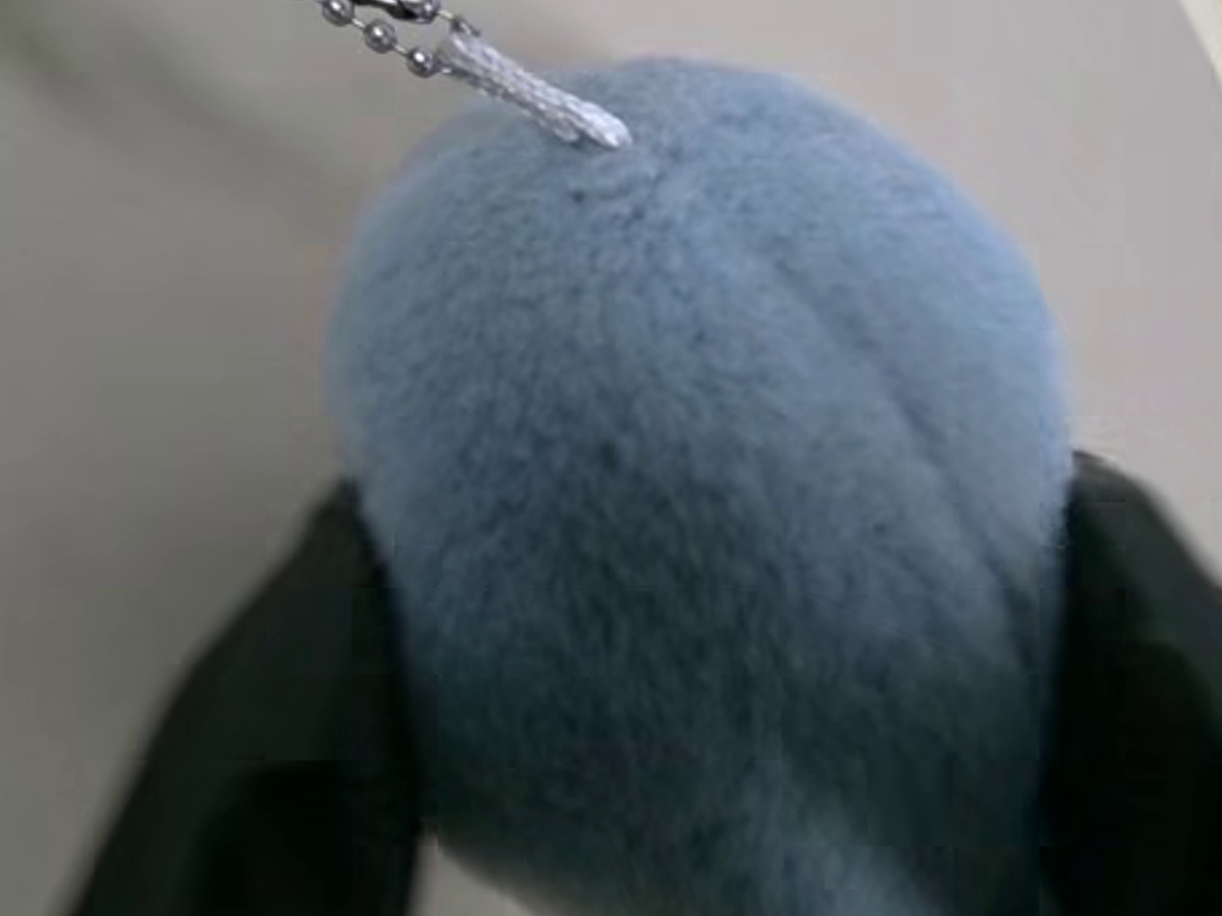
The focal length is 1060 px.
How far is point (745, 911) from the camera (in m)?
0.068
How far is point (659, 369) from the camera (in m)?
0.067
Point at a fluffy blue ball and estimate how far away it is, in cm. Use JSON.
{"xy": [696, 401], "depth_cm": 6.6}
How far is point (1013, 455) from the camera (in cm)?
7.3
